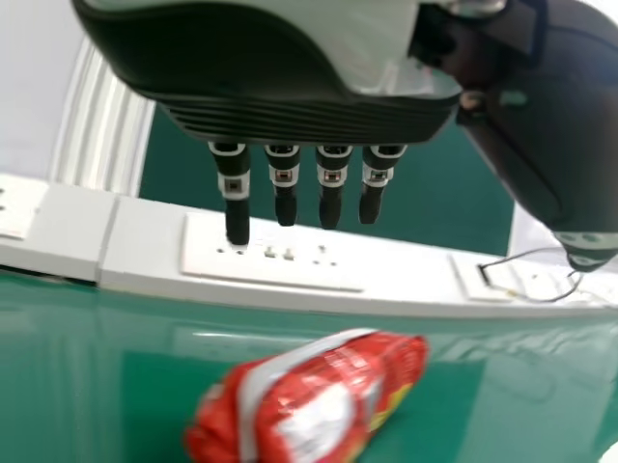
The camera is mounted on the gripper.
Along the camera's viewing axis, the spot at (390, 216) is 59.7 centimeters out.
